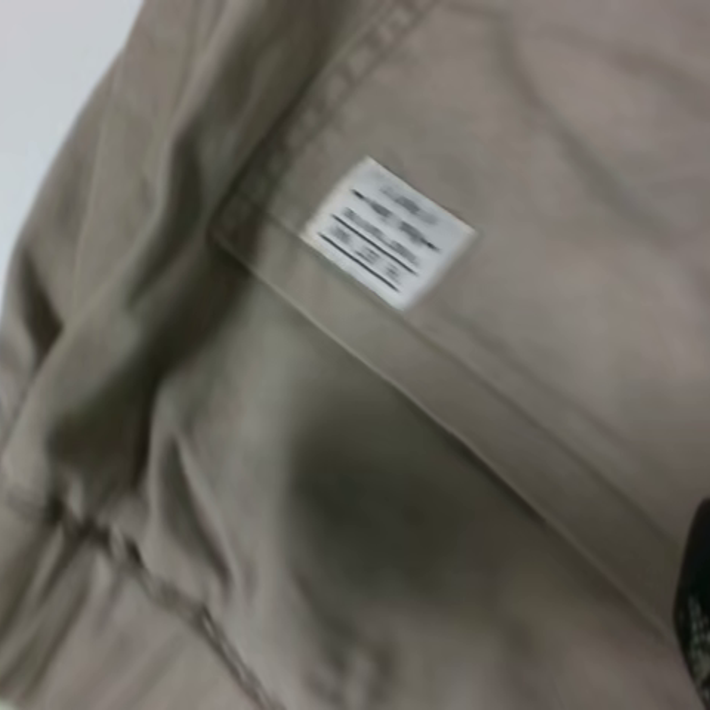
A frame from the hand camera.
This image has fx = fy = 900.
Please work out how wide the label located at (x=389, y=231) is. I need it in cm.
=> Looks like 3.5 cm.
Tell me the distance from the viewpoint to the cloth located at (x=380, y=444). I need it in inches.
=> The camera is 8.1 in from the cloth located at (x=380, y=444).
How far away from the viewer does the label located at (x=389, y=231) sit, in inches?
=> Roughly 8.6 in.
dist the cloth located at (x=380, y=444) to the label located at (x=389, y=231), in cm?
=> It's about 5.2 cm.
